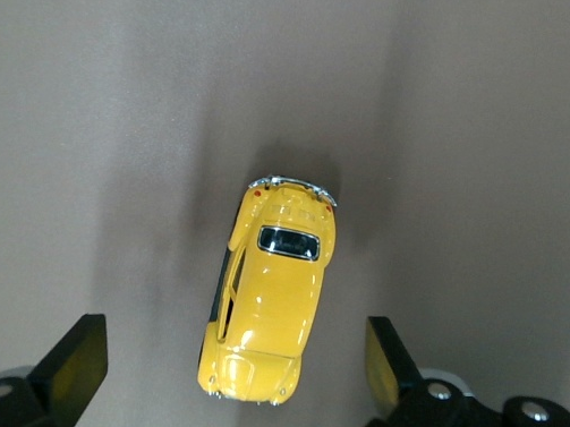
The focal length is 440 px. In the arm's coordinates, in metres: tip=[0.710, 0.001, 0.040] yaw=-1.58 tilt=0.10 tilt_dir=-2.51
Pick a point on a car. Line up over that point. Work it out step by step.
Car: pixel (269, 306)
Going straight down, the gripper lands at: (237, 302)
Gap right in the picture ≈ 0.013 m
Gap up in the picture ≈ -0.001 m
Picture right, in the arm's axes = (cos(yaw), sin(yaw)) = (cos(-1.58), sin(-1.58)) = (-0.009, -1.000)
Picture up, in the arm's axes = (-sin(yaw), cos(yaw)) = (1.000, -0.009)
Move = gap right × picture right + gap up × picture up = 0.013 × (-0.009, -1.000) + (-0.001) × (1.000, -0.009) = (-0.001, -0.013) m
New position = tip + move = (0.710, 0.001) + (-0.001, -0.013) = (0.709, -0.012) m
Distance to move = √((-0.001)² + (-0.013)²) = 0.013 m
Lined up to begin with (within 0.02 m)? 0.013 < 0.02, so yes
